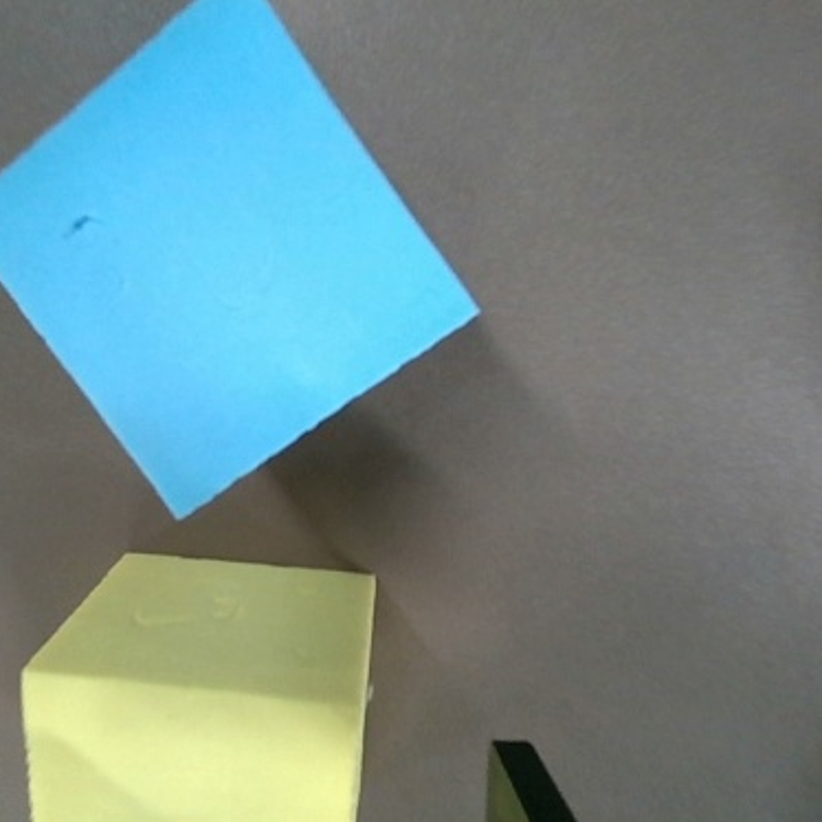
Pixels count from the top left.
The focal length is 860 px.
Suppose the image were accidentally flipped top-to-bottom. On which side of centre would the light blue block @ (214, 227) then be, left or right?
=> left
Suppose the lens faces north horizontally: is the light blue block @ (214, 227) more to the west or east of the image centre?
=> west
